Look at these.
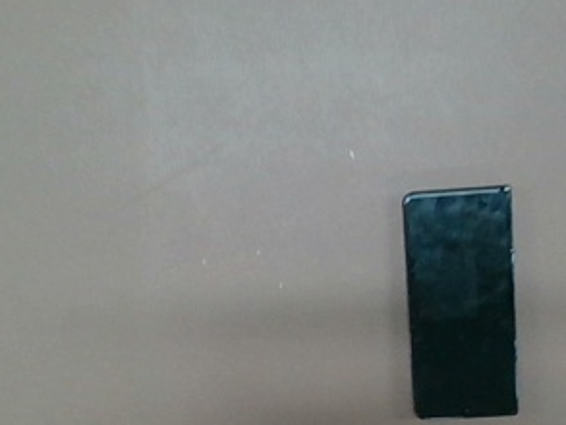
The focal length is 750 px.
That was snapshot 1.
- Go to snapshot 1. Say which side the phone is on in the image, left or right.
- right
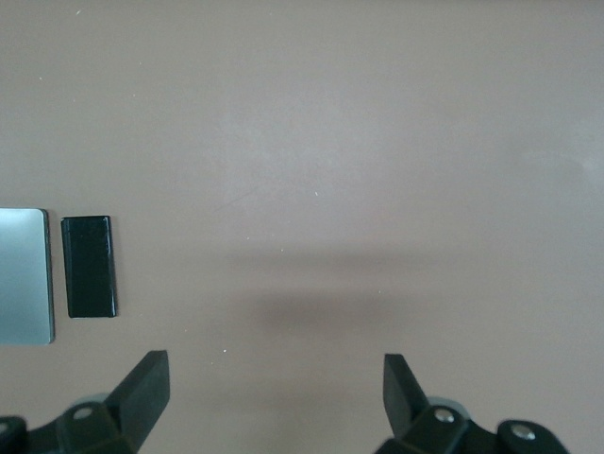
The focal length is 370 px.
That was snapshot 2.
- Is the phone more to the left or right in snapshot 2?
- left
